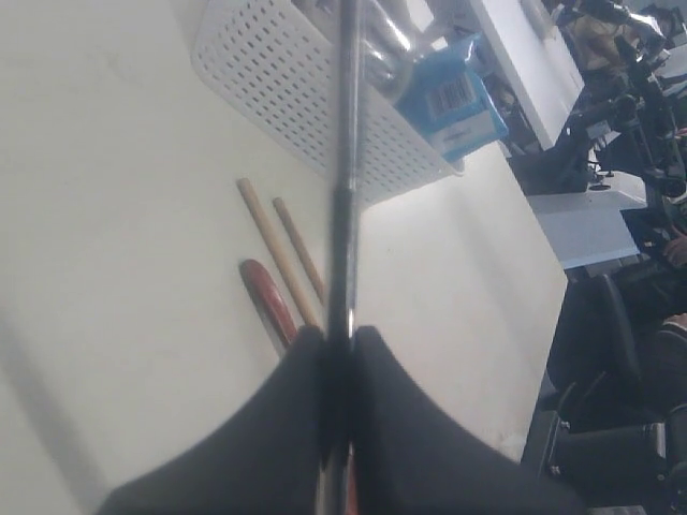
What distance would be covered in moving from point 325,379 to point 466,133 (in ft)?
1.17

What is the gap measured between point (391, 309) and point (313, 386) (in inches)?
14.40

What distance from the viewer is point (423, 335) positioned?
0.47 meters

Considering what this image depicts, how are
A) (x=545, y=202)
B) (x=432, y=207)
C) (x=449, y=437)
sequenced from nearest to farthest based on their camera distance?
(x=449, y=437) < (x=432, y=207) < (x=545, y=202)

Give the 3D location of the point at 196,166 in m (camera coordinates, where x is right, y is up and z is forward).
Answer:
(-0.091, 0.042, 0.332)

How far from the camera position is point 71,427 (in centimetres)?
22.4

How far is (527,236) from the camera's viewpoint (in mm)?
839

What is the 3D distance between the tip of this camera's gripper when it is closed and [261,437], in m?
0.05

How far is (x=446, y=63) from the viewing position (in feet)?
1.43

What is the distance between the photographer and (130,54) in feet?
1.07

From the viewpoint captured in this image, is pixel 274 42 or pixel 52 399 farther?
pixel 274 42

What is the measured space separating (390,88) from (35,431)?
0.31 m

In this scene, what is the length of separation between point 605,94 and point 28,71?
1.90 m

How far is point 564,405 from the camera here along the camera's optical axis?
1242mm

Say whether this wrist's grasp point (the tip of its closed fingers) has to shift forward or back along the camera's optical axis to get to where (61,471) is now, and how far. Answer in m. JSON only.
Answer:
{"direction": "forward", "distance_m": 0.096}

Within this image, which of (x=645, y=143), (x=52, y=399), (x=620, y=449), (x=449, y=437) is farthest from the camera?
(x=645, y=143)

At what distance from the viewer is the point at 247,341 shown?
1.015 feet

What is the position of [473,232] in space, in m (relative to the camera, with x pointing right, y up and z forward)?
(0.166, 0.002, 0.666)

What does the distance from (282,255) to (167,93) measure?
0.415 ft

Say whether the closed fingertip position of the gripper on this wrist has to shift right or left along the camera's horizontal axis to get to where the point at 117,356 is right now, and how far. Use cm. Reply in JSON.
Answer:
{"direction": "left", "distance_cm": 10.6}

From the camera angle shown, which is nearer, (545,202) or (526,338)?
(526,338)

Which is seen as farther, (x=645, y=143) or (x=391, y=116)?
(x=645, y=143)

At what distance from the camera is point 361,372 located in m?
0.09

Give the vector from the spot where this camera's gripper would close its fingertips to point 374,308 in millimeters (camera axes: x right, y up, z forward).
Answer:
(24, -28, 308)

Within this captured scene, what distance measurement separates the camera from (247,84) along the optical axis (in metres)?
0.36

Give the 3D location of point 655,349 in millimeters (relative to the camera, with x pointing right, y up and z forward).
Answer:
(686, -252, 1168)

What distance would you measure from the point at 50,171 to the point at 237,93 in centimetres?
14.6
